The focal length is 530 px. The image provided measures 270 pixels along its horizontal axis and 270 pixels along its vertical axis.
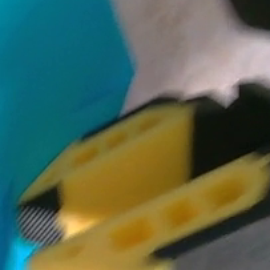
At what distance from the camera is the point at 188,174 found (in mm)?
174

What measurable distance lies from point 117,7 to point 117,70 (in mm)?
22

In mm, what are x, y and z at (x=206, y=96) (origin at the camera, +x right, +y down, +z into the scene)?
(23, -13, 183)

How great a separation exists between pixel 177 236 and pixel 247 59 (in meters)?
0.188

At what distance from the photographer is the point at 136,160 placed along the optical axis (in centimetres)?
16.6

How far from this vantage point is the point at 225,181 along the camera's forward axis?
5.09 inches

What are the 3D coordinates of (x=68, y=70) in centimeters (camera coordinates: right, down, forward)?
(-2.3, -2.2, 17.7)

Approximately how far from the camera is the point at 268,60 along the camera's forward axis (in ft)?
1.008

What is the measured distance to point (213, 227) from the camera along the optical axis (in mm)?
114

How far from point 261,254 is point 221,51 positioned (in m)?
0.163

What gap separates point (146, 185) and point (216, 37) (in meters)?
0.111

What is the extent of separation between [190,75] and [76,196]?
0.332 ft

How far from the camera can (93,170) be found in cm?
16.2

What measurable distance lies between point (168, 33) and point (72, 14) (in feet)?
0.196

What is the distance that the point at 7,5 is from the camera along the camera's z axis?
0.498ft

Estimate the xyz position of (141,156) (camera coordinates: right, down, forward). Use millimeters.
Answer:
(2, 7, 166)

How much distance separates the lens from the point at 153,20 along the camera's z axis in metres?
0.213

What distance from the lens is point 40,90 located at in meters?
0.167
